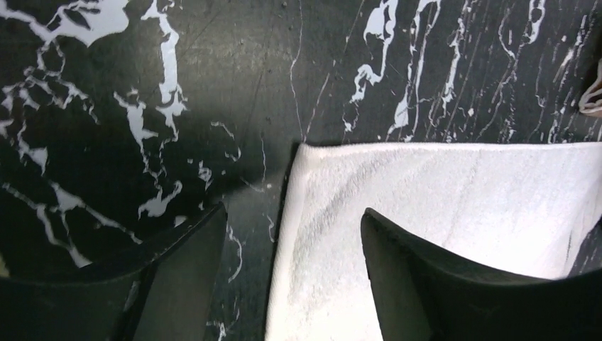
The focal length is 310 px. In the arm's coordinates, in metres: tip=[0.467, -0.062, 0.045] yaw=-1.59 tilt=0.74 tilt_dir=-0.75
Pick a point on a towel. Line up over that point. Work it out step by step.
Towel: pixel (500, 202)
Spot straight below the gripper: (267, 193)
Offset right in the image ≈ 0.259 m
Offset up in the image ≈ -0.067 m
Image right, in the arm's axes = (cos(yaw), sin(yaw)) = (cos(-1.59), sin(-1.59)) = (-0.019, -1.000)
Image up, in the arm's axes = (-sin(yaw), cos(yaw)) = (1.000, -0.019)
Move = offset right × image right + offset up × image up = 0.259 × (-0.019, -1.000) + (-0.067) × (1.000, -0.019) = (-0.072, -0.258) m
Target = tip + move = (0.467, -0.062) + (-0.072, -0.258) = (0.395, -0.320) m
Length of the move = √((-0.072)² + (-0.258)²) = 0.268 m
Lined up before the move (within 0.02 m)? 0.268 ≥ 0.02, so no
